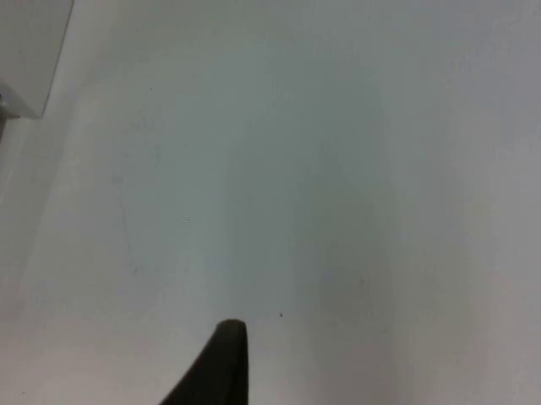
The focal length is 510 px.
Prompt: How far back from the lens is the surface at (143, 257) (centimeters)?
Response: 38.7

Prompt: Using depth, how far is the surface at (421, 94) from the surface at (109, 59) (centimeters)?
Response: 26.7

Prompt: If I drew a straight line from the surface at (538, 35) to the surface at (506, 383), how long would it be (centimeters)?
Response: 29.0

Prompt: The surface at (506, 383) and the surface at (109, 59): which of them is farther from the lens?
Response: surface at (109, 59)

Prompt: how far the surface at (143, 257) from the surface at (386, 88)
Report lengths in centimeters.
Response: 23.9

